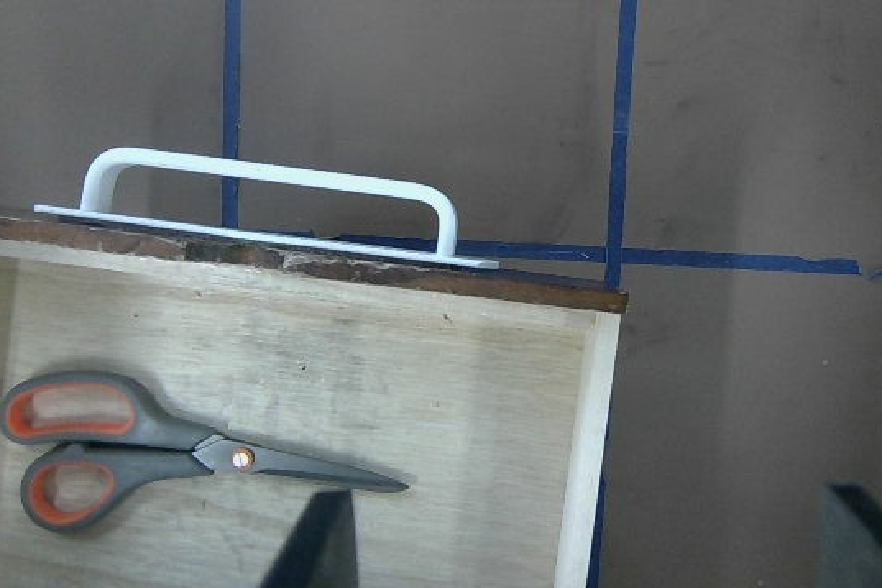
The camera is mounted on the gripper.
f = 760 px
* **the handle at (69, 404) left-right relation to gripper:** left
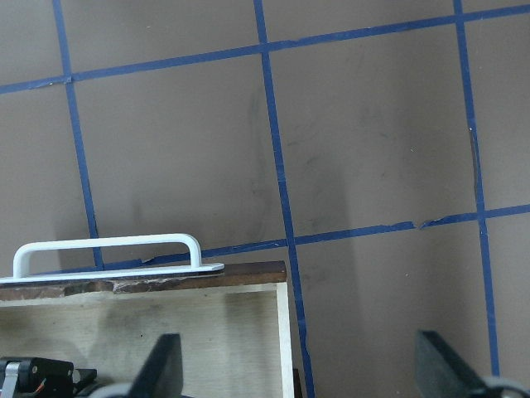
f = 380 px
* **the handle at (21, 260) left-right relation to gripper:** left
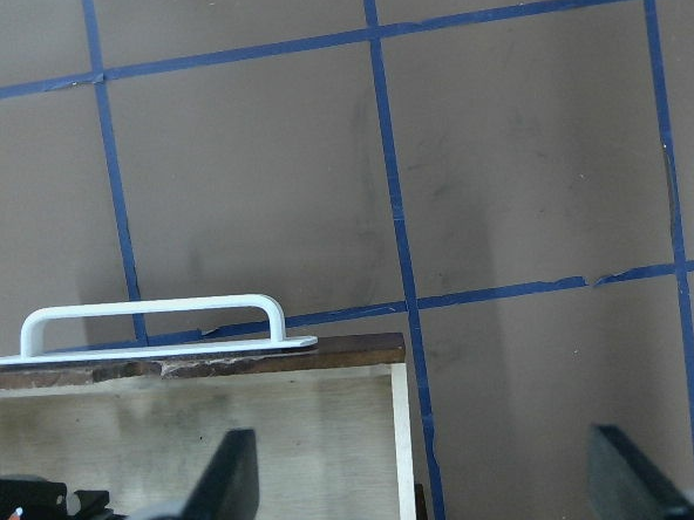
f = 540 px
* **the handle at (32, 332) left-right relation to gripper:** left
